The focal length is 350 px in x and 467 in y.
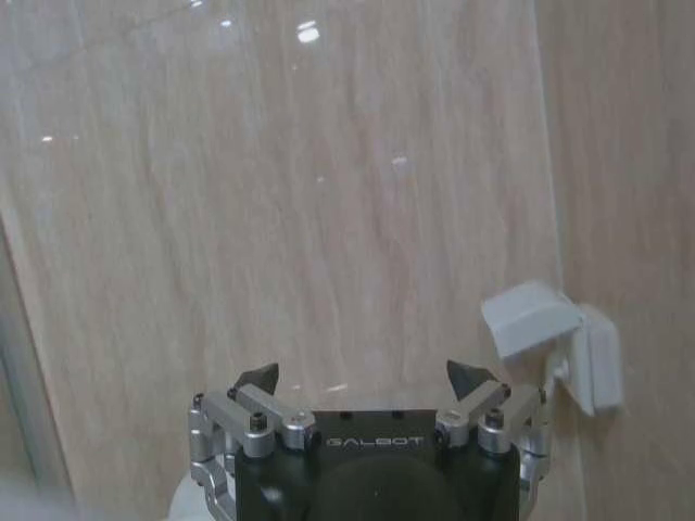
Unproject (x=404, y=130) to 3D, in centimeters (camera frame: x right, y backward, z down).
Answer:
(9.0, -59.2, -17.0)

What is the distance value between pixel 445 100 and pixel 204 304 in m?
0.509

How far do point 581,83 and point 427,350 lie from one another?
1.200 ft

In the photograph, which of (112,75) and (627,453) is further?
(112,75)

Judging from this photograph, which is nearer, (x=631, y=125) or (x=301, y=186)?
(x=631, y=125)

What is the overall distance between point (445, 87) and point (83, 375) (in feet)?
2.615

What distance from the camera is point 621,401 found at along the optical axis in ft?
1.445

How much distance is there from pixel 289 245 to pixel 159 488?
1.488 ft

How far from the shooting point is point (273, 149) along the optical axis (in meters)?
0.636

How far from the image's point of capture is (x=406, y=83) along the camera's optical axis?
58.9 cm

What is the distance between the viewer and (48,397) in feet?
2.373

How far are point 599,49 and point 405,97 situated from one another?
269 mm

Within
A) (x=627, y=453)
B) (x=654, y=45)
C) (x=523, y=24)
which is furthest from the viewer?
(x=523, y=24)

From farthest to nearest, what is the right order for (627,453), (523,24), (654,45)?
(523,24)
(627,453)
(654,45)

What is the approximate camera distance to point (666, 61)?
33.1cm

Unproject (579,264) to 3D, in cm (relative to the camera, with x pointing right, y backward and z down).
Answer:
(33.3, -51.0, -0.1)

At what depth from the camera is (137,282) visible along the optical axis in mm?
676

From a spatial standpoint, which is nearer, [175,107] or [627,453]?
[627,453]

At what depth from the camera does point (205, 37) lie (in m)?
0.640

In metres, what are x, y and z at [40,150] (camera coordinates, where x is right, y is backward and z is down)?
(-0.608, -0.683, -0.168)

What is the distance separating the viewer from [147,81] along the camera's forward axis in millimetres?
663

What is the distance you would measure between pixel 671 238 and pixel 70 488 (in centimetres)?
104.3

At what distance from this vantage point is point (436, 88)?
0.581 meters
